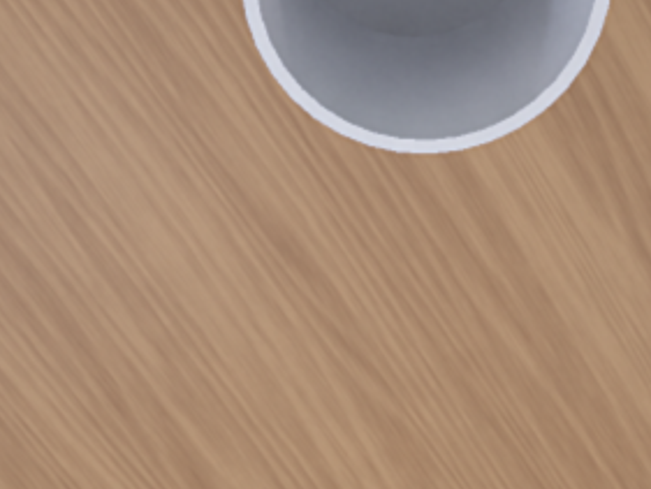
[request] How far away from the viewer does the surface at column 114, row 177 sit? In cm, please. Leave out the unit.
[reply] 37.4
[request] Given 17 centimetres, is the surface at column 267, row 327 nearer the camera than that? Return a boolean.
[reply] False
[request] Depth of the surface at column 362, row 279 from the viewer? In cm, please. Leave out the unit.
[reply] 38.4
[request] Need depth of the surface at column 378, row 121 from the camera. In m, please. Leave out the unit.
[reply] 0.274
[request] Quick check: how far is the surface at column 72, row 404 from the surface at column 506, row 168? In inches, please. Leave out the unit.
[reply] 6.3
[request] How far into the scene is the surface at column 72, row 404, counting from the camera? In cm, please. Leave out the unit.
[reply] 40.7
